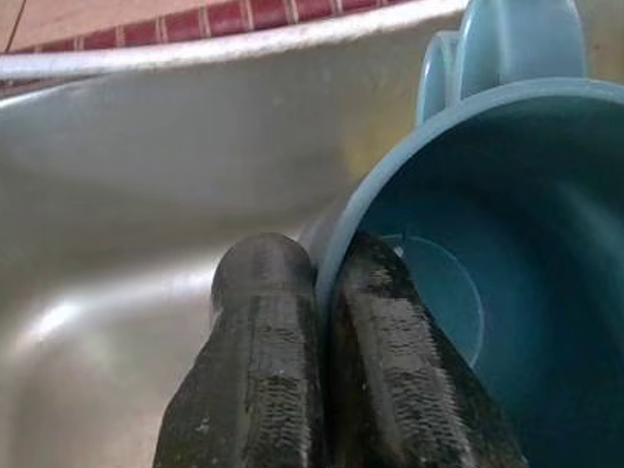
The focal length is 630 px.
Which sits further from the lens, the point at (295, 127) or the point at (551, 239)?
point at (295, 127)

Need depth of the point at (219, 9) from the camera. (Unit: mm) Number only.
258

Say the depth of the point at (77, 386). (Unit: mm) Number only.
325

How much more depth does the point at (580, 435) have than the point at (403, 308)? (Unit: mm) Number only.
46

